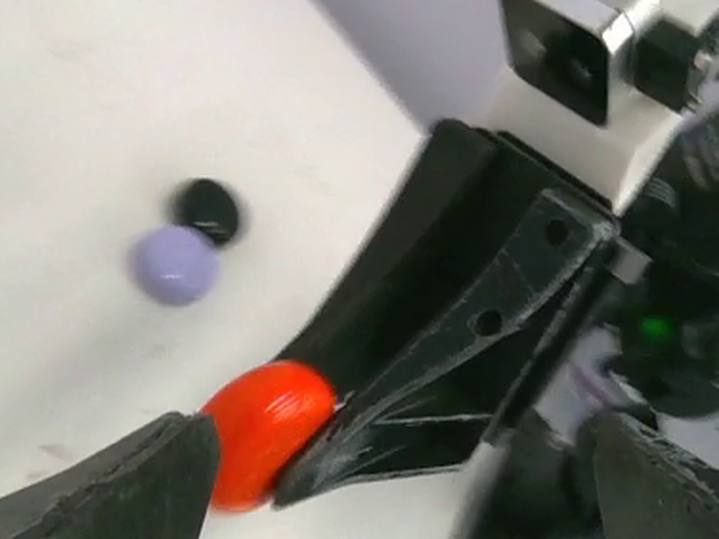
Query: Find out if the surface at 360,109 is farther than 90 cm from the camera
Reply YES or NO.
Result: NO
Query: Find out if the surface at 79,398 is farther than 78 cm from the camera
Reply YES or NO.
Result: NO
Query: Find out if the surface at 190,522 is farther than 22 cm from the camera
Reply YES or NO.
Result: NO
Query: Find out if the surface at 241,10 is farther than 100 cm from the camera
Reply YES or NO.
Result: NO
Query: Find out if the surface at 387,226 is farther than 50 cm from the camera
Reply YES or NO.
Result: NO
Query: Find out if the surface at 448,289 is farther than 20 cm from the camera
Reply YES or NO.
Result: YES
